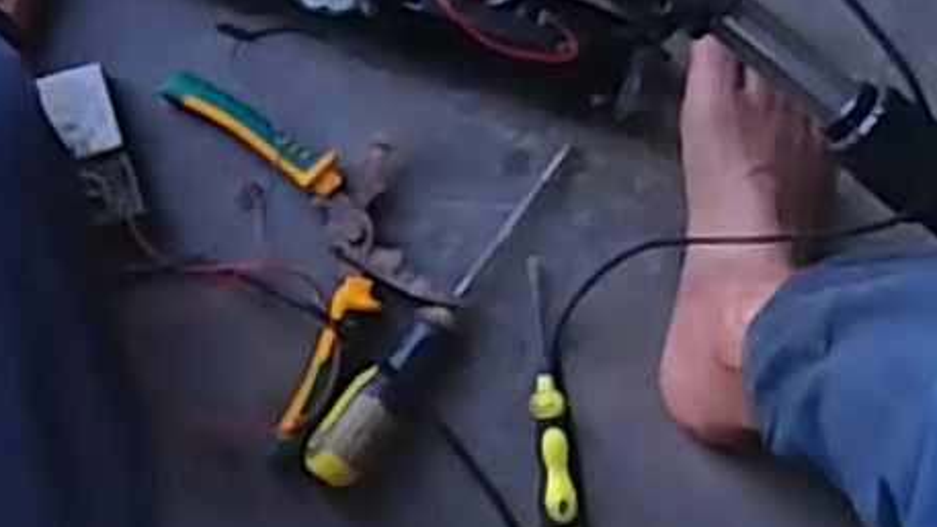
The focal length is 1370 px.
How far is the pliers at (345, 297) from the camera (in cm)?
73.7
